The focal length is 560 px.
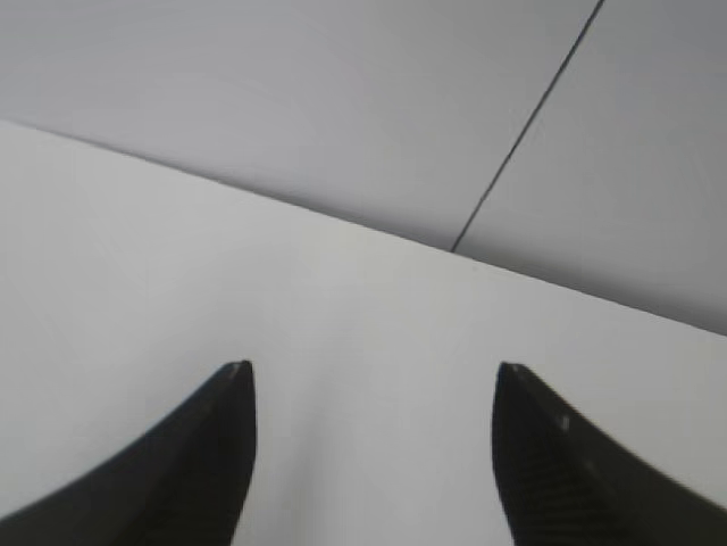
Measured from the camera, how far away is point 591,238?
1.084 ft

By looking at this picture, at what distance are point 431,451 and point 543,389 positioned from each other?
0.470ft

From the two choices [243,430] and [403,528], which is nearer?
[243,430]

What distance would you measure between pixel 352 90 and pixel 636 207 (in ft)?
0.555

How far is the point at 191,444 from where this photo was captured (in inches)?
3.33

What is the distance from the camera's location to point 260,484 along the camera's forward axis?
0.213 m

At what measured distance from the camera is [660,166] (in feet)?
0.941

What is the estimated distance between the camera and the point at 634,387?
0.282 metres

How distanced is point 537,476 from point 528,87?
0.208 metres

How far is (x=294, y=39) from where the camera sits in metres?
0.259

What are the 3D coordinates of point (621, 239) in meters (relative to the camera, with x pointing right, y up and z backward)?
(0.149, 0.010, -0.329)

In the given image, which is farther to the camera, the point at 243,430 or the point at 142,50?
the point at 142,50

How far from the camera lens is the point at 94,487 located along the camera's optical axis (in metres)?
0.073

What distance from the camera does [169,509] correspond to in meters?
0.074

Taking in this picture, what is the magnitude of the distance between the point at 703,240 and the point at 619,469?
0.969ft

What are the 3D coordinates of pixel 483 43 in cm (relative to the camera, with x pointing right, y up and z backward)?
(5.1, 9.4, -24.7)

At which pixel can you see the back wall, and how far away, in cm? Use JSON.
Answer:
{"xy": [342, 102], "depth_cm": 28.1}

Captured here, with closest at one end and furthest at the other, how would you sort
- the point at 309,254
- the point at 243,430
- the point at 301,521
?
the point at 243,430
the point at 301,521
the point at 309,254
